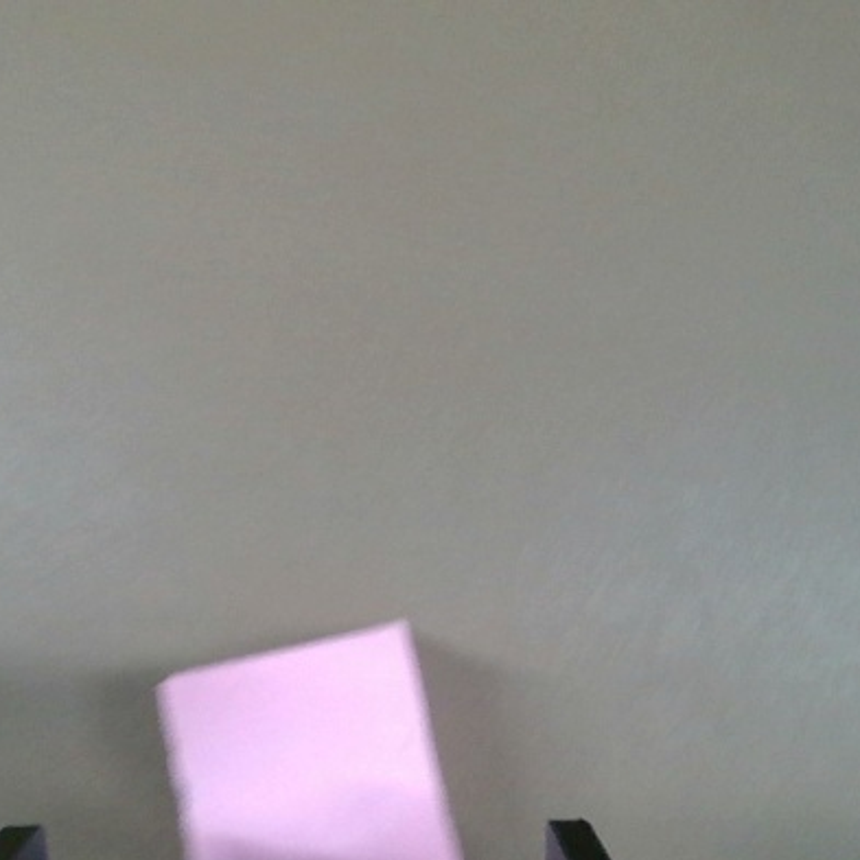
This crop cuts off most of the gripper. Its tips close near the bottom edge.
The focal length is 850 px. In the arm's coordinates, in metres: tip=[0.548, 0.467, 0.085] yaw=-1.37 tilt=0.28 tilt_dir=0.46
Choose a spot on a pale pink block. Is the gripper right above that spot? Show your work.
Pale pink block: at (303, 756)
Going straight down, the gripper lands at: (317, 808)
Offset right in the image: about -0.003 m
Offset up in the image: about 0.011 m
Image right, in the arm's axes = (cos(yaw), sin(yaw)) = (cos(-1.37), sin(-1.37)) = (0.199, -0.980)
Image up, in the arm's axes = (-sin(yaw), cos(yaw)) = (0.980, 0.199)
Move = offset right * image right + offset up * image up = -0.003 * (0.199, -0.980) + 0.011 * (0.980, 0.199) = (0.010, 0.005) m
New position = tip + move = (0.548, 0.467) + (0.010, 0.005) = (0.558, 0.472) m
Distance to move = sqrt(0.010^2 + 0.005^2) = 0.011 m
Lined up (within 0.02 m)? 0.011 < 0.02, so yes
